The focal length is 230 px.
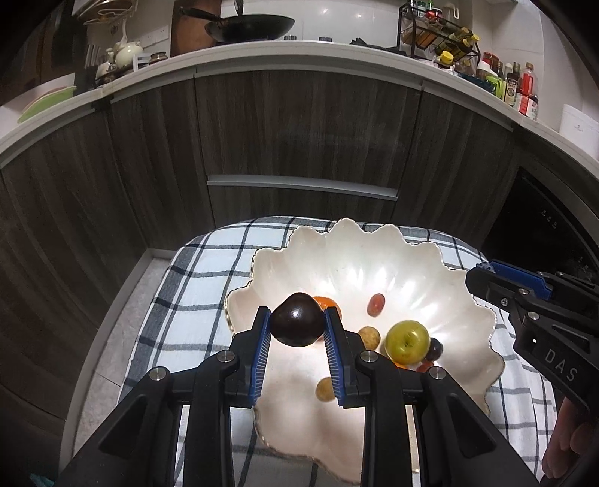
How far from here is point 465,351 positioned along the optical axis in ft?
0.628

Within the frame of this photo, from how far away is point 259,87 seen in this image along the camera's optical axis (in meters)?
0.456

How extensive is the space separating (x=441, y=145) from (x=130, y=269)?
120.1 centimetres

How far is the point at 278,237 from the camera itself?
360 mm

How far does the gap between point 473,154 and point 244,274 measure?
70.3cm

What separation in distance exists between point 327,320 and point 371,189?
0.606m

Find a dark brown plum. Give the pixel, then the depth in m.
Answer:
[297, 324], 0.105 m

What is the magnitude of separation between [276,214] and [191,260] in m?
0.445

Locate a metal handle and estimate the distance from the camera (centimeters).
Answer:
[301,185], 64.2 centimeters

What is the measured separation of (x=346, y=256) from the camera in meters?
0.291

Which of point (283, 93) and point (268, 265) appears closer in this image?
point (268, 265)

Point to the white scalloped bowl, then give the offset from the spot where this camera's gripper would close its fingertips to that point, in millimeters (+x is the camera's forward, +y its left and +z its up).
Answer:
[374, 258], offset (161, -103, 31)

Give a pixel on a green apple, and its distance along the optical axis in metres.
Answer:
(408, 342), 0.190 metres

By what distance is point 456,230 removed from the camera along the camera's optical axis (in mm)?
684

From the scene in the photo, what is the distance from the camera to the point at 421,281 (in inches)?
10.57

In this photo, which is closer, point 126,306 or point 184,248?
point 184,248

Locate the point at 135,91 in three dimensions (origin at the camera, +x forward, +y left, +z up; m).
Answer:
(0.425, 0.486, 0.495)

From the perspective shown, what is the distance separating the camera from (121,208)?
26.73 inches

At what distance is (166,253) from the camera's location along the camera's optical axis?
914 mm

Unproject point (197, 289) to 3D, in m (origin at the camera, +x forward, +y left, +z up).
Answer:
(0.277, 0.129, -0.044)

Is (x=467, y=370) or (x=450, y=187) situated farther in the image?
(x=450, y=187)

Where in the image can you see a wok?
(246, 28)

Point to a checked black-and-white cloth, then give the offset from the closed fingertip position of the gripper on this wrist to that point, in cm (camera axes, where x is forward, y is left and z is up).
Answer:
(195, 284), offset (15.2, 13.4, -0.3)
